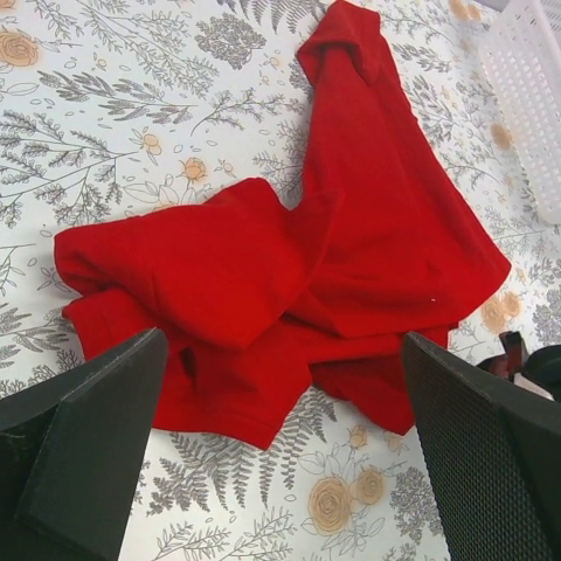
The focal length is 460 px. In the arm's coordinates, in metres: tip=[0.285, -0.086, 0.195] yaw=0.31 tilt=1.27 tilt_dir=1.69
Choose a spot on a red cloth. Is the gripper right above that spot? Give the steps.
Red cloth: at (274, 300)
Where the gripper would land: (134, 391)
Gap right in the image ≈ 0.065 m
Gap up in the image ≈ 0.056 m
Image right, in the arm's axes = (cos(yaw), sin(yaw)) = (cos(0.31), sin(0.31)) = (0.952, 0.305)
Image up, in the arm's axes = (-sin(yaw), cos(yaw)) = (-0.305, 0.952)
Move = gap right × image right + gap up × image up = 0.065 × (0.952, 0.305) + 0.056 × (-0.305, 0.952) = (0.045, 0.073) m
New position = tip + move = (0.285, -0.086) + (0.045, 0.073) = (0.330, -0.013) m
Length of the move = √(0.045² + 0.073²) = 0.086 m
Lined up (within 0.02 m)? 0.086 ≥ 0.02, so no
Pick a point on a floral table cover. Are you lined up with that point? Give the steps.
Floral table cover: at (74, 111)
Where the gripper would land: (134, 391)
Gap right in the image ≈ -0.066 m
Gap up in the image ≈ 0.188 m
Image right, in the arm's axes = (cos(yaw), sin(yaw)) = (cos(0.31), sin(0.31)) = (0.952, 0.305)
Image up, in the arm's axes = (-sin(yaw), cos(yaw)) = (-0.305, 0.952)
Move = gap right × image right + gap up × image up = -0.066 × (0.952, 0.305) + 0.188 × (-0.305, 0.952) = (-0.120, 0.159) m
New position = tip + move = (0.285, -0.086) + (-0.120, 0.159) = (0.165, 0.073) m
Length of the move = √((-0.120)² + 0.159²) = 0.199 m
Lined up (within 0.02 m)? 0.199 ≥ 0.02, so no
